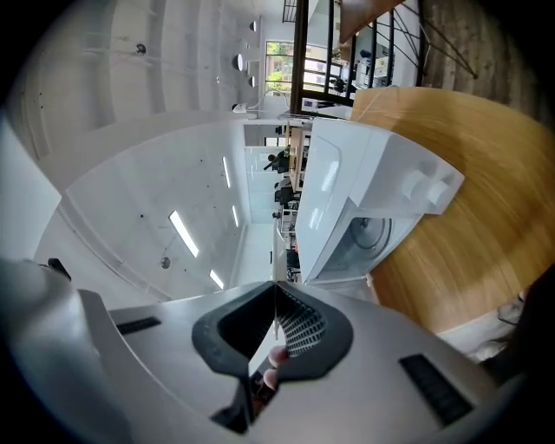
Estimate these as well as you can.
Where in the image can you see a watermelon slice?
watermelon slice not found
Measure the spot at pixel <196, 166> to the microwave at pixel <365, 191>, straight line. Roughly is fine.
4.3 metres
